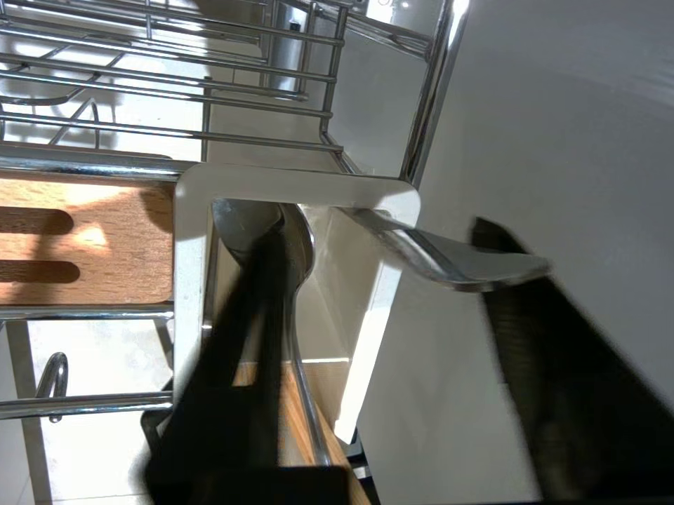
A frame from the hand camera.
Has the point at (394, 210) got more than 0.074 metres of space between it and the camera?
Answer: Yes
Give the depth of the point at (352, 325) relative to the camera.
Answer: 0.193 metres
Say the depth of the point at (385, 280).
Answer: 0.179 metres
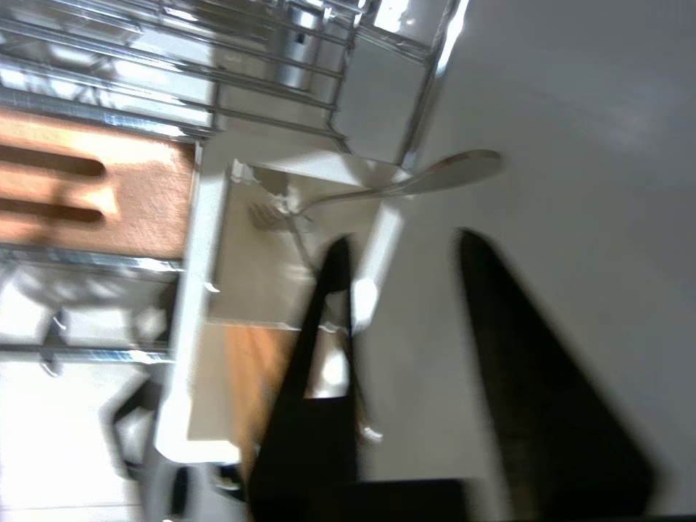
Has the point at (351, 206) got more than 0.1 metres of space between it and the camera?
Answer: Yes
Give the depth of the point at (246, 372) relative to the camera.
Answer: 0.253 metres
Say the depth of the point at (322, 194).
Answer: 0.200 metres
